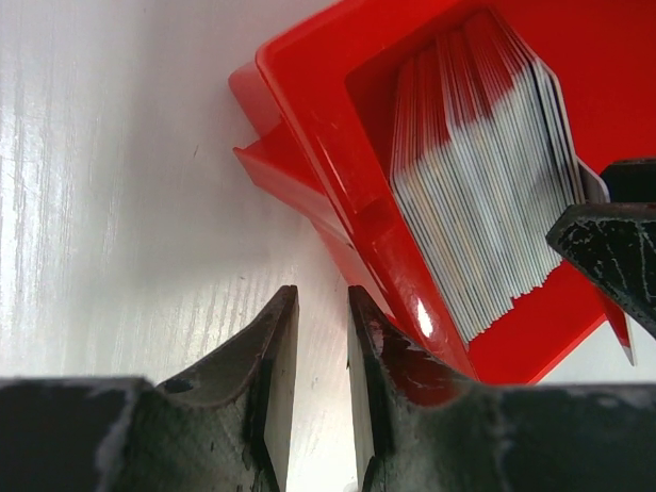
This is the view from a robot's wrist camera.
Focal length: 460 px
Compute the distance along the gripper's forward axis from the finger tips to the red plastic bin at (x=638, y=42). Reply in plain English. The forward offset of the red plastic bin from the gripper's fingertips along the gripper's pointing direction is 2.0 inches.
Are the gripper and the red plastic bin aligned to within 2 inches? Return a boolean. False
